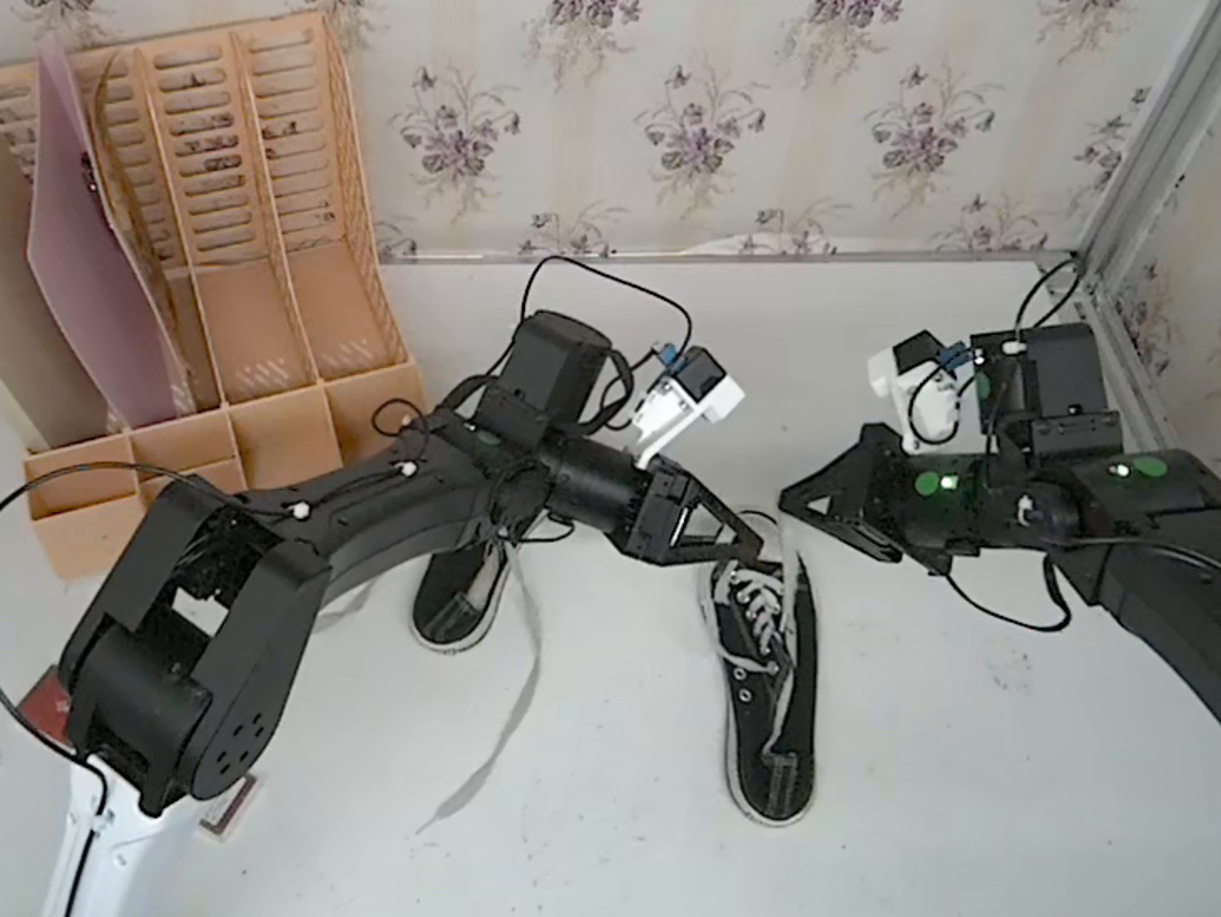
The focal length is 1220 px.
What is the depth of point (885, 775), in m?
0.90
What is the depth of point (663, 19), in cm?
107.6
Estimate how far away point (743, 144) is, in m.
1.19
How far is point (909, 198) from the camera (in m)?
1.24
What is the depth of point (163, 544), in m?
0.58
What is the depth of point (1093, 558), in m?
0.59
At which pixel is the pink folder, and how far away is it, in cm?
(136, 373), 97.1 cm
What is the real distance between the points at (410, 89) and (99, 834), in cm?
73.8
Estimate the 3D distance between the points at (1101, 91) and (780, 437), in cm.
44.1
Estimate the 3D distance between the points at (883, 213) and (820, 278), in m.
0.09
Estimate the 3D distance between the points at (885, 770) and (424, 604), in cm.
36.6
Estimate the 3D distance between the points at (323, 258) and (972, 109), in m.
0.64
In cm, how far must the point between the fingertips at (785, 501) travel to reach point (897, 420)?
11.3
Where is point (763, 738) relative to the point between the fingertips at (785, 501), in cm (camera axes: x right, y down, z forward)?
-0.4, 17.7, 4.8
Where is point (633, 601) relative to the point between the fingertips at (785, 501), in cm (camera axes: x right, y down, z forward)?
-8.5, 9.6, 15.0
